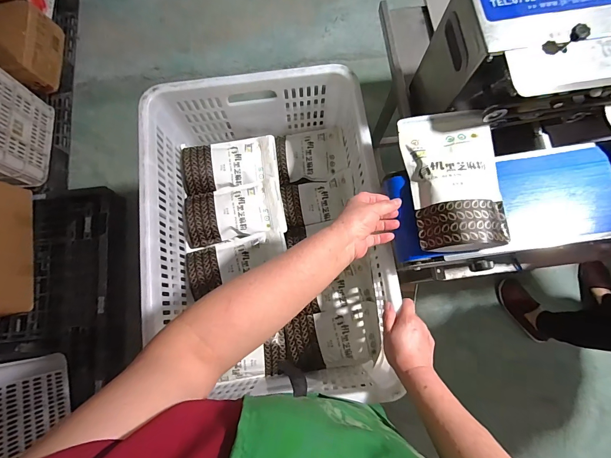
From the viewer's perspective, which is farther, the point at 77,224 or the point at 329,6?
the point at 329,6

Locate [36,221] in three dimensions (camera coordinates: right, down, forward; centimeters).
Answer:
(-98.4, -2.7, 120.3)

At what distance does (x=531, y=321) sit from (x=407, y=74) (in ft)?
3.249

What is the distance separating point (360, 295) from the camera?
0.680 metres

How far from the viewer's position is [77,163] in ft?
4.370

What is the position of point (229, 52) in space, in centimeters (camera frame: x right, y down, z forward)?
(-33.4, -78.1, 145.0)

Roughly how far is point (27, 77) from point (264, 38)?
2.996 ft

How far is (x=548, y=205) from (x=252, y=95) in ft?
1.858

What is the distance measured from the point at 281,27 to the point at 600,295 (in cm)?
166.4

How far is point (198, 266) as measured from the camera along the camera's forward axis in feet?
2.264

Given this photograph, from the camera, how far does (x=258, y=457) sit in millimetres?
215

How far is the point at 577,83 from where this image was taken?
1.404 feet

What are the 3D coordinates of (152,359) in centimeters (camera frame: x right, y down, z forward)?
(-14.2, 12.2, 30.6)

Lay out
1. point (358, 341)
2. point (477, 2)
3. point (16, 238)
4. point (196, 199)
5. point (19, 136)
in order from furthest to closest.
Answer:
point (16, 238), point (19, 136), point (196, 199), point (358, 341), point (477, 2)

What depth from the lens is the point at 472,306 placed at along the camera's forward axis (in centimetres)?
124.8

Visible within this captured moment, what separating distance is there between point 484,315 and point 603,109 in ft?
2.991

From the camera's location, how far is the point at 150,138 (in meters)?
0.621

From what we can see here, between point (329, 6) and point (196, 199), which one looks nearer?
point (196, 199)

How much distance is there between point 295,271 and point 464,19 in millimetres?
429

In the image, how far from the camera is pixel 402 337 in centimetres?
49.9

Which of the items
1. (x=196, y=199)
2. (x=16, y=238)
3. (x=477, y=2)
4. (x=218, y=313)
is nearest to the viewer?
(x=218, y=313)

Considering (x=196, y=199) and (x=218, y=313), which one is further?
(x=196, y=199)

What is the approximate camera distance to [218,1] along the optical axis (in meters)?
1.515
